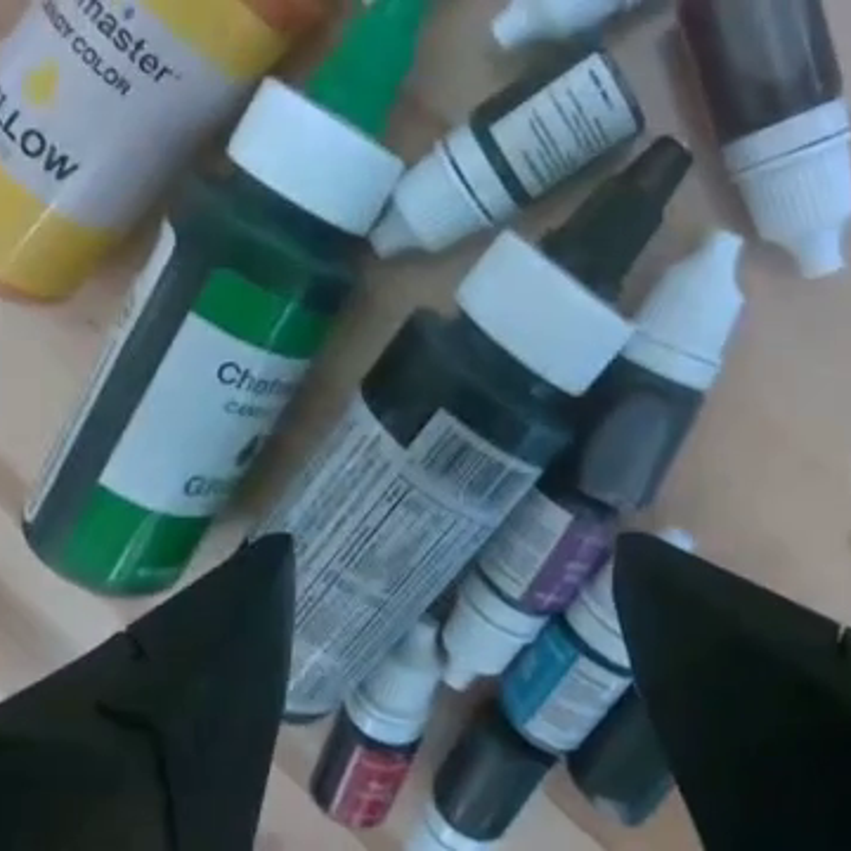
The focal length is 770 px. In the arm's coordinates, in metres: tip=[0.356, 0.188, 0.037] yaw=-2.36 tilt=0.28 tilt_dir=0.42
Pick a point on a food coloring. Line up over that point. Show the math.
Food coloring: pixel (405, 405)
Where the gripper would land: (473, 520)
Gap right in the image ≈ -0.011 m
Gap up in the image ≈ 0.018 m
Image right, in the arm's axes = (cos(yaw), sin(yaw)) = (cos(-2.36), sin(-2.36)) = (-0.710, -0.704)
Image up, in the arm's axes = (-sin(yaw), cos(yaw)) = (0.704, -0.710)
Move = gap right × image right + gap up × image up = -0.011 × (-0.710, -0.704) + 0.018 × (0.704, -0.710) = (0.020, -0.005) m
New position = tip + move = (0.356, 0.188) + (0.020, -0.005) = (0.376, 0.183) m
Length of the move = √(0.020² + (-0.005)²) = 0.021 m
Lined up already (within 0.02 m)? 0.021 ≥ 0.02, so no
